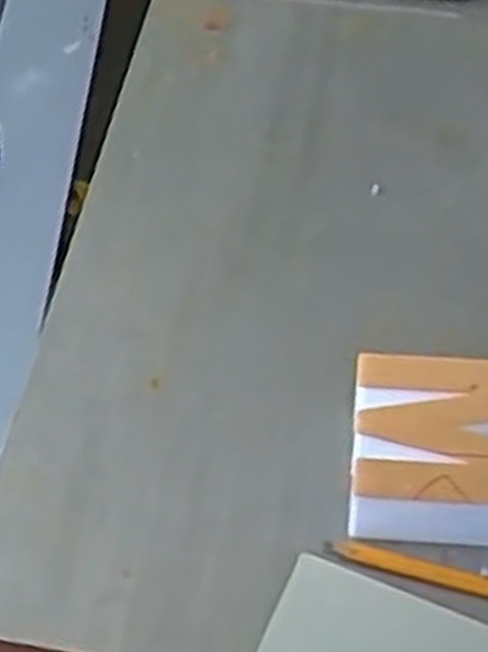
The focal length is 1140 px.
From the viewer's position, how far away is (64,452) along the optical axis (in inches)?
21.73

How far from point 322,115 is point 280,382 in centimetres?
18.6

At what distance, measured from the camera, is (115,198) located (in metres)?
0.640

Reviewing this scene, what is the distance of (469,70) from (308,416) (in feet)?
0.873

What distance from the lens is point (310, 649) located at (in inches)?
18.97

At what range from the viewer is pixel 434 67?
27.07 inches

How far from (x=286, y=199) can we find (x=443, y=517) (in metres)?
0.210

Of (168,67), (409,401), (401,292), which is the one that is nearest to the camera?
(409,401)

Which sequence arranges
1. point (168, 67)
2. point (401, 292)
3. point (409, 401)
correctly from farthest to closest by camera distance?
point (168, 67), point (401, 292), point (409, 401)

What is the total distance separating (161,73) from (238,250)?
131mm

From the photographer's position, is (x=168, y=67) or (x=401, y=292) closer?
(x=401, y=292)

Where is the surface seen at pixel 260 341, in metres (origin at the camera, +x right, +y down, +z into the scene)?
(0.008, 0.007, 0.579)

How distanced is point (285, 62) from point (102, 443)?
27.4 cm

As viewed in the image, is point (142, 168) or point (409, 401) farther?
point (142, 168)

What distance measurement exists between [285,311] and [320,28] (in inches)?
8.48

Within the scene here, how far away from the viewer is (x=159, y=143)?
25.66 inches

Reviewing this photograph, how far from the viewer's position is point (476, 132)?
65.6cm

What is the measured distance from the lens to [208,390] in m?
0.560

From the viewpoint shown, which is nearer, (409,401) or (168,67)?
(409,401)

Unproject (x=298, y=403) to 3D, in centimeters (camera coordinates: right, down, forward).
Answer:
(2.6, 3.7, 54.9)

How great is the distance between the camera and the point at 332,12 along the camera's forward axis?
0.710 meters

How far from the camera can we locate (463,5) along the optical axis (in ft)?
2.339

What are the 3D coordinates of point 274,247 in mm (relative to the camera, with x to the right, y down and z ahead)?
(17, -43, 615)
